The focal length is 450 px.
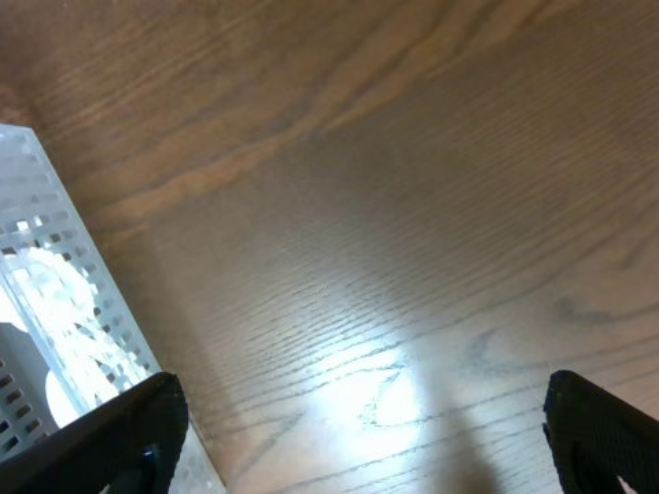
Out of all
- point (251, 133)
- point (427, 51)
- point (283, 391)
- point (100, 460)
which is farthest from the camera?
point (283, 391)

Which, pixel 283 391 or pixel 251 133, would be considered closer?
pixel 251 133

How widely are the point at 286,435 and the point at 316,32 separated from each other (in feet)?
0.98

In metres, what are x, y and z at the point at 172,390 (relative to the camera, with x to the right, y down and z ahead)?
(-0.032, 0.029, 0.093)

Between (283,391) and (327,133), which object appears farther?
(283,391)

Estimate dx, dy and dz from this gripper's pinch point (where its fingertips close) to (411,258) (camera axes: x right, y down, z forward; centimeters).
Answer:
(5.3, -2.6, 22.0)

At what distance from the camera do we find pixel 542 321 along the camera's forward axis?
0.32 m

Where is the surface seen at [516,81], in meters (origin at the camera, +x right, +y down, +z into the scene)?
(0.122, -0.108, 0.281)

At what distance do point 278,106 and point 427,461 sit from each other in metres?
0.29

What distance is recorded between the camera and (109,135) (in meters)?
0.31

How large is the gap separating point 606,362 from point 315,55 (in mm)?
304

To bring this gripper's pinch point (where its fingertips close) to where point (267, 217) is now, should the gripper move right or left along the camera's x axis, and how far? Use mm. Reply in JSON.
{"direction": "left", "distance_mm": 49}

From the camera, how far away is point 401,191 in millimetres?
305

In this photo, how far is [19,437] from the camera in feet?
1.12

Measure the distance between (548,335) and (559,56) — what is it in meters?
0.19

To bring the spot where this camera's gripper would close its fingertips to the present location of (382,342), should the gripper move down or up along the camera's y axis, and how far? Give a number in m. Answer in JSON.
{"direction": "down", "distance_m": 0.037}

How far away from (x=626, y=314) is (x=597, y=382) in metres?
0.06

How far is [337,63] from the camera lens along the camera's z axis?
28.9 centimetres

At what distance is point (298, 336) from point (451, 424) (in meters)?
0.14

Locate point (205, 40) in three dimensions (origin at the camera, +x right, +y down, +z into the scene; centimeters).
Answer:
(-8.0, -13.5, 29.3)

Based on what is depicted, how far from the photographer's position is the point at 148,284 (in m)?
0.34

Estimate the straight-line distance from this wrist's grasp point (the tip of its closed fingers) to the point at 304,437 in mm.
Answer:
290

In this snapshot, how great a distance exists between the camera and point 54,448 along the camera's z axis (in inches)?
2.54

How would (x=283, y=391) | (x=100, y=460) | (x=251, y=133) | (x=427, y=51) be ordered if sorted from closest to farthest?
(x=100, y=460), (x=427, y=51), (x=251, y=133), (x=283, y=391)

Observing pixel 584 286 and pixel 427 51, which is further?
pixel 584 286

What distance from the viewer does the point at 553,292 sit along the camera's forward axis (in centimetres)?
31.1

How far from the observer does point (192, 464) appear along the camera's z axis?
0.35m
